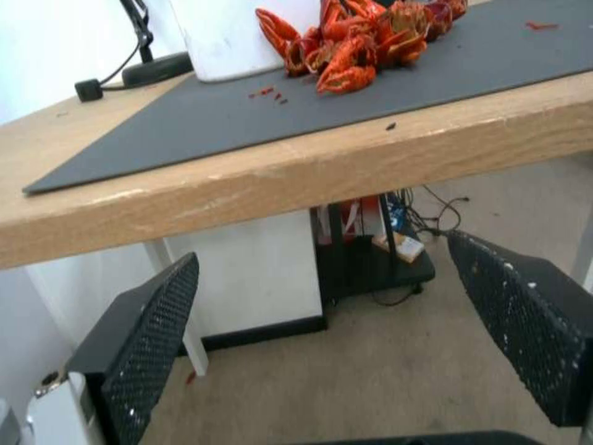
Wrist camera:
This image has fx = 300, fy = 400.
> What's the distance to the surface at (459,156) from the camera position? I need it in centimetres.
14.8
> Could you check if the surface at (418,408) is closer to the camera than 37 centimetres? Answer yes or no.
no
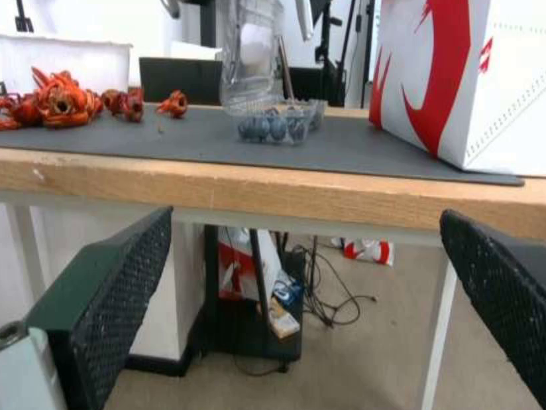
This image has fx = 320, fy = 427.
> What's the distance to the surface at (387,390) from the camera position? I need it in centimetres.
117.8
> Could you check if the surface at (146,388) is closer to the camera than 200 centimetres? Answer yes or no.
yes
